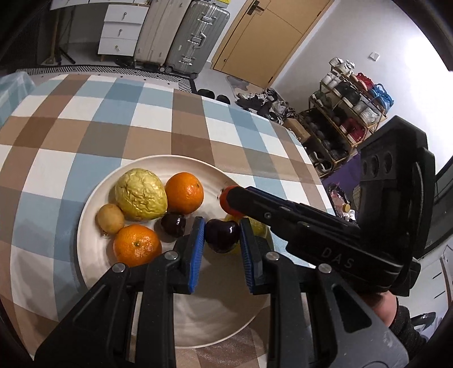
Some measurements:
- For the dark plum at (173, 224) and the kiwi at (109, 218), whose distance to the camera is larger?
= dark plum
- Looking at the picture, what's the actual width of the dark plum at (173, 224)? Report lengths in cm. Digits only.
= 2.3
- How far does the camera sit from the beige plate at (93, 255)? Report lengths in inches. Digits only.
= 4.2
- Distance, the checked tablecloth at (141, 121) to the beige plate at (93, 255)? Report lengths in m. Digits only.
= 0.201
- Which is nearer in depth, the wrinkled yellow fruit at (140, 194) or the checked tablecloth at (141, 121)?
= wrinkled yellow fruit
